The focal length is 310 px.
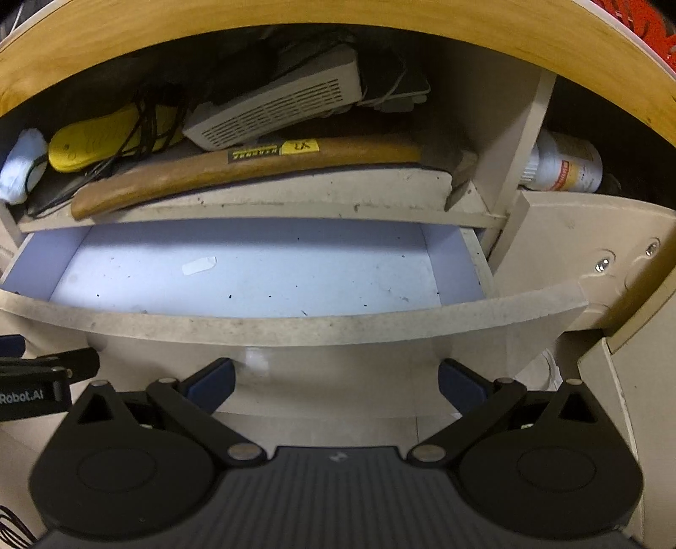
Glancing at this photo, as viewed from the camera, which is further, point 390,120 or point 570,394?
point 390,120

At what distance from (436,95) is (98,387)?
1.111ft

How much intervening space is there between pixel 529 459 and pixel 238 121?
26.2 cm

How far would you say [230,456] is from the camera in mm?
54

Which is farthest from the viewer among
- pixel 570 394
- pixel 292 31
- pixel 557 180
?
pixel 292 31

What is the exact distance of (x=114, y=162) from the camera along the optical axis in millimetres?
225

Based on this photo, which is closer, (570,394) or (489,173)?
(570,394)

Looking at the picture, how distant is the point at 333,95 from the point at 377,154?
0.06 metres

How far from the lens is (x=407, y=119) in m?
0.25

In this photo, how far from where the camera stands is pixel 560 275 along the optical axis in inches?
8.31

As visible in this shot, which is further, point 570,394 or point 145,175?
point 145,175

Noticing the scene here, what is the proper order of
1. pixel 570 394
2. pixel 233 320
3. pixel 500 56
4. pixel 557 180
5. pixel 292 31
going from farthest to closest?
pixel 292 31 → pixel 557 180 → pixel 500 56 → pixel 233 320 → pixel 570 394

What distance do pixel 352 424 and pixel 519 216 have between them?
23.8 cm

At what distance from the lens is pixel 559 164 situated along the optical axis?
198 mm

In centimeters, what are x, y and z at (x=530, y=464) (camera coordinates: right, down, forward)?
(3.8, 3.5, 4.4)

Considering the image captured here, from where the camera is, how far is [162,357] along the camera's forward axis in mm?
132

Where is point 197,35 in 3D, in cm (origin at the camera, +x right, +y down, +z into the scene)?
(-14.4, -26.0, 22.7)

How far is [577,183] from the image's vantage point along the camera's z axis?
20.8 cm

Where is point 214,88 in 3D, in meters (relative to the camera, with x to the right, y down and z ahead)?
(-0.097, -0.158, 0.204)

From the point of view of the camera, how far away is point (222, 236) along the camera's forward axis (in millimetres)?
298

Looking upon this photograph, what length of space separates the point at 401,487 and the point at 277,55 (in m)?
0.27

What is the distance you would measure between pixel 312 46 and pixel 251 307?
8.63 inches

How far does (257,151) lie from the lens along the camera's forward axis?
0.20 metres
